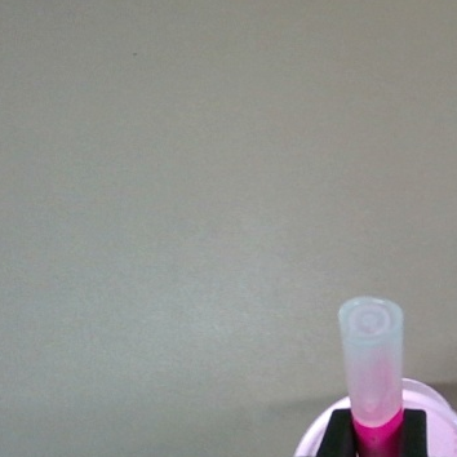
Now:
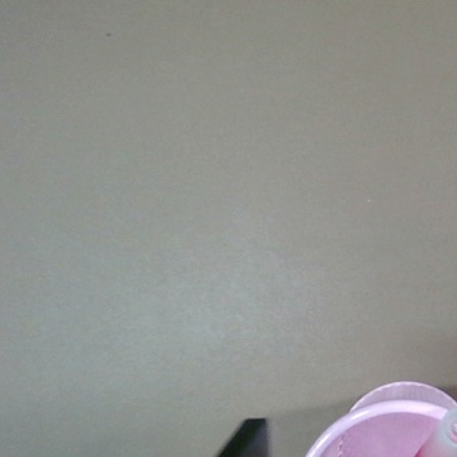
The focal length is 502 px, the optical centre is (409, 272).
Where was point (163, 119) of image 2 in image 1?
[181, 132]
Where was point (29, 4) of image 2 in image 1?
[63, 24]
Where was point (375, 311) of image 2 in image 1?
hidden
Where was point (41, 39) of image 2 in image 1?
[74, 56]
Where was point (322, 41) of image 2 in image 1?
[329, 65]
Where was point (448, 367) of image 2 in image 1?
[435, 366]
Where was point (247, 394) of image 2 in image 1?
[250, 385]
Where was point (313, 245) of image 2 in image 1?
[315, 251]
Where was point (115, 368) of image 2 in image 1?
[130, 358]
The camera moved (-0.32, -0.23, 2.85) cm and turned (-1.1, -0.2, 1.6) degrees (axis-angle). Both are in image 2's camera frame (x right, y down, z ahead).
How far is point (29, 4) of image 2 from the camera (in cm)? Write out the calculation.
Same point in image 1: (63, 24)
Lens distortion: small
Without the rotation = (63, 24) rotated by (1.1, 0.2, -1.6) degrees = (55, 22)
Parallax in x = 55 − 29 = 26 px
Pixels from centre = 55 − 409 = -354 px
Depth = (focal length × move right − pixels from centre × move ahead) ÷ parallax = (502 × (-0.32) − (-354) × 2.85) ÷ 26 = (-160.64 − (-1008.9)) ÷ 26 = 848.26 ÷ 26 = 32.6 cm
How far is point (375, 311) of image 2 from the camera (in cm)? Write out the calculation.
Same point in image 1: hidden, so can't triangulate
Depth by eye ≈ 30.4 cm
